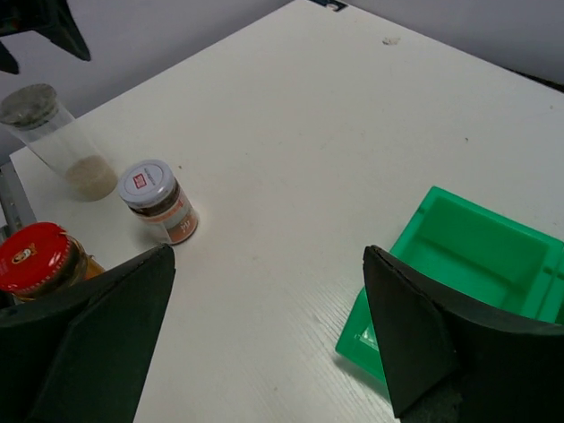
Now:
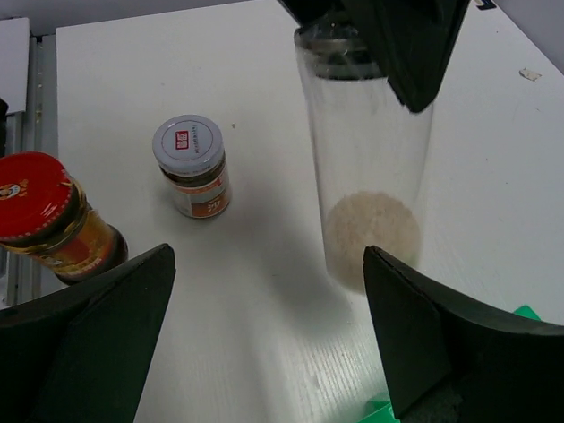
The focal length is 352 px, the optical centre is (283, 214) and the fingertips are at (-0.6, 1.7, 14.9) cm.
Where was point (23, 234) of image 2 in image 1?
[42, 281]
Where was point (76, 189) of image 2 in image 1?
[72, 240]
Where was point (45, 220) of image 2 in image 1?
[54, 266]
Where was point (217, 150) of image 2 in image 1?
[168, 177]
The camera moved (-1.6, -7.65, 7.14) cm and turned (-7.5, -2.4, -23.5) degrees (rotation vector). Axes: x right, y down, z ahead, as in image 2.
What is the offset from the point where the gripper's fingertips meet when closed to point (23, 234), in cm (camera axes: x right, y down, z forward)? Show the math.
Match in image 1: (42, 281)
Lens distortion: small
With the camera's turn undone = (42, 281) rotated by (7.5, 2.4, 23.5) degrees = (65, 139)
Disparity in y = 139 − 234 = -95 px
Pixels from centre = 139 − 214 = -75 px
Depth = (focal length × move down − pixels from centre × move ahead) ÷ disparity = (352 × (-7.65) − (-75) × 7.14) ÷ (-95) = (-2692.8 − (-535.5)) ÷ (-95) = -2157.3 ÷ (-95) = 22.7 cm
Right of the camera ≈ -17.0 cm
Down from the camera ≈ 1.3 cm
Offset = (right, down, depth) − fingertips = (-17.0, 1.3, 22.7) − (-0.6, 1.7, 14.9) = (-16.4, -0.4, 7.8) cm
Between the fingers? no
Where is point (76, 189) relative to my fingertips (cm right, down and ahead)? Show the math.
Match in image 1: (72, 240)
Lens distortion: small
With the camera's turn undone = (72, 240) rotated by (7.5, 2.4, 23.5) degrees = (105, 112)
Disparity in y = 112 − 189 = -77 px
Pixels from centre = 112 − 214 = -102 px
Depth = (focal length × move down − pixels from centre × move ahead) ÷ disparity = (352 × (-7.65) − (-102) × 7.14) ÷ (-77) = (-2692.8 − (-728.28)) ÷ (-77) = -1964.52 ÷ (-77) = 25.5 cm
Right of the camera ≈ -15.2 cm
Down from the camera ≈ -1.8 cm
Offset = (right, down, depth) − fingertips = (-15.2, -1.8, 25.5) − (-0.6, 1.7, 14.9) = (-14.6, -3.5, 10.6) cm
Between the fingers? no
